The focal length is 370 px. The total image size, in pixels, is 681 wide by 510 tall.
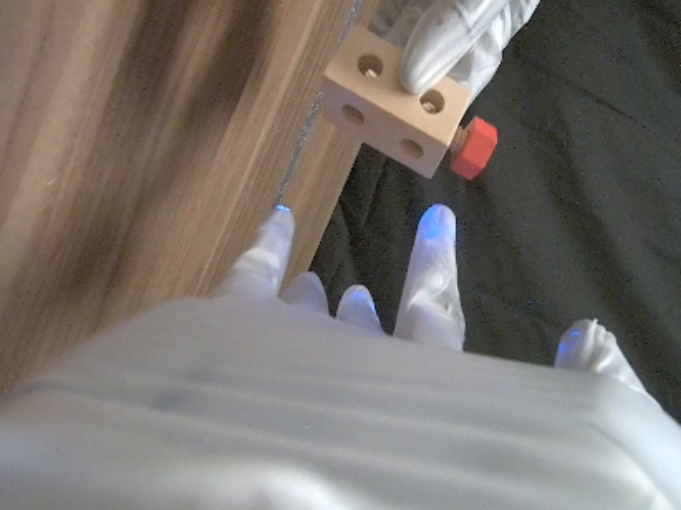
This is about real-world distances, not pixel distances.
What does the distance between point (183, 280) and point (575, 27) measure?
0.727m

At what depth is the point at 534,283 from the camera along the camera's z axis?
0.633 metres

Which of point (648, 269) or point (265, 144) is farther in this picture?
point (648, 269)

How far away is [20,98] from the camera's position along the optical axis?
17.1 centimetres

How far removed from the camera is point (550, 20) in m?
0.619

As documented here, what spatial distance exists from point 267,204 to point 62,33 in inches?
9.73

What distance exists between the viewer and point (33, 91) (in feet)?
0.571

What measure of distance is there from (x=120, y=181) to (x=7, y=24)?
0.084m

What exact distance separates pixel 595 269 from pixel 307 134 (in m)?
0.550

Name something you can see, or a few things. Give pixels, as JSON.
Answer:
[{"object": "block", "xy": [390, 113]}]

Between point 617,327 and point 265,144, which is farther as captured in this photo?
point 617,327

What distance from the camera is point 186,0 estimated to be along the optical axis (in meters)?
0.218

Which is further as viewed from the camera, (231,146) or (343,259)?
(343,259)

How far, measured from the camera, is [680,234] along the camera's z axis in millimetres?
583

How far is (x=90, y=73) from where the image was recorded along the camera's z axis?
0.190 m

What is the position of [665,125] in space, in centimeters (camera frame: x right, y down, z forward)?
(57.7, -21.4, 58.4)

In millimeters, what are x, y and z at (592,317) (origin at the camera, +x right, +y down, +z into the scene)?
(462, 105, 614)

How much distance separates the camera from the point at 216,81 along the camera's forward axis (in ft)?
0.873
